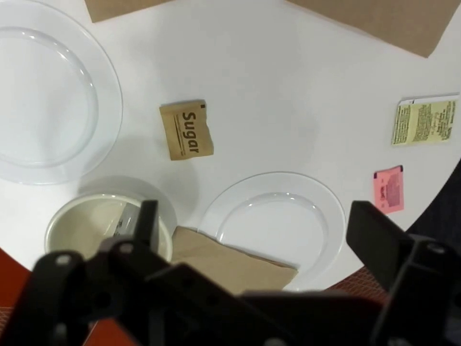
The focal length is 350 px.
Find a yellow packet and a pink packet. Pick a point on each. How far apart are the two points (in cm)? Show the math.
Yellow packet: at (425, 119), depth ≈ 39.0 cm
Pink packet: at (388, 190), depth ≈ 42.6 cm
Offset in the image plane ≈ 8.2 cm
Depth offset = 42.6 - 39.0 = 3.6 cm
Total distance = √(offset in the image plane² + depth offset²) = √(8.2² + 3.6²) = 9.0 cm
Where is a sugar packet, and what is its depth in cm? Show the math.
Position in the image: (187, 129)
Edge pixels: (182, 101), (192, 157)
Apparent span = √((192 - 182)² + (157 - 101)²) = 57 px
True span ≈ 6.3 cm
Distance = focal length × true span / apparent span = 350 × 6.3 / 57 = 38.7 cm
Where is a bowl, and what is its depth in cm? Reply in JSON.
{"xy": [73, 226], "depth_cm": 36.9}
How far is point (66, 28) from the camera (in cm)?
32.8
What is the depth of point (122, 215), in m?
0.402
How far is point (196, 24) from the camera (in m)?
0.337
